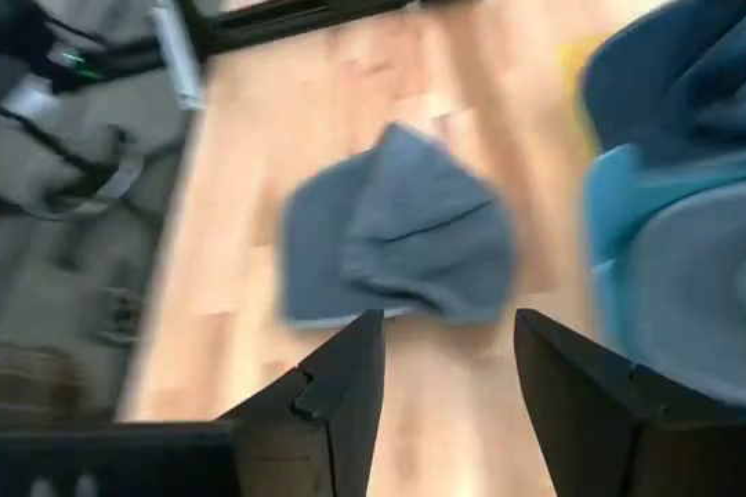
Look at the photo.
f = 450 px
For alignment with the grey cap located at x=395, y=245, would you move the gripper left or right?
left
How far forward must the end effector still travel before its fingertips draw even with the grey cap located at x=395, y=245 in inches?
roughly 11.9in
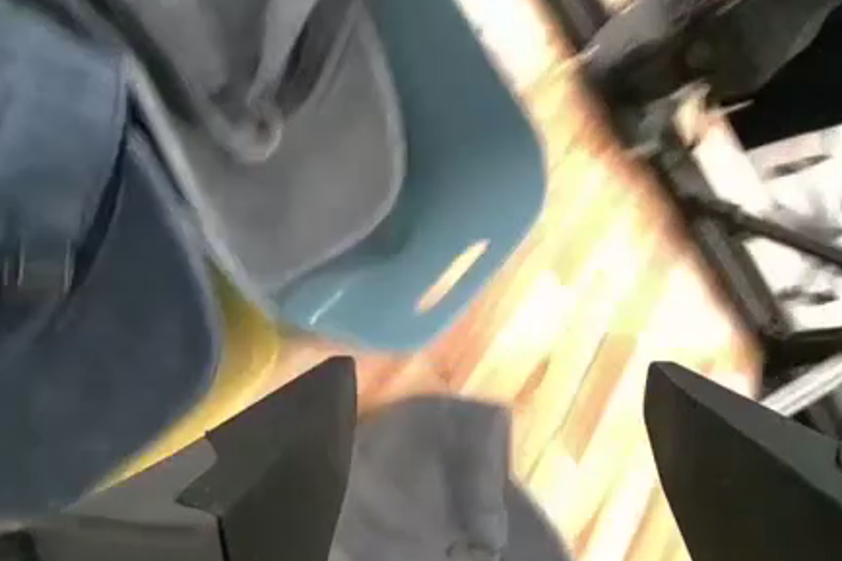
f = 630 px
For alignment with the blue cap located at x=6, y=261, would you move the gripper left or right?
left
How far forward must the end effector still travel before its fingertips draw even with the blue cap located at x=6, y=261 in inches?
roughly 4.7in
